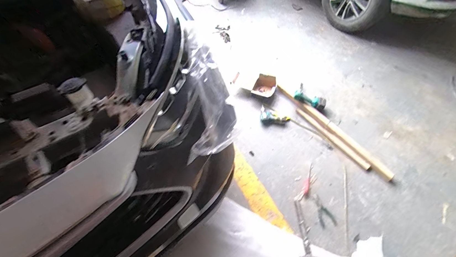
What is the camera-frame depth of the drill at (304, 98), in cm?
175.5
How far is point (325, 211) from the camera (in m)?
1.299
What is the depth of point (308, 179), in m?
1.416
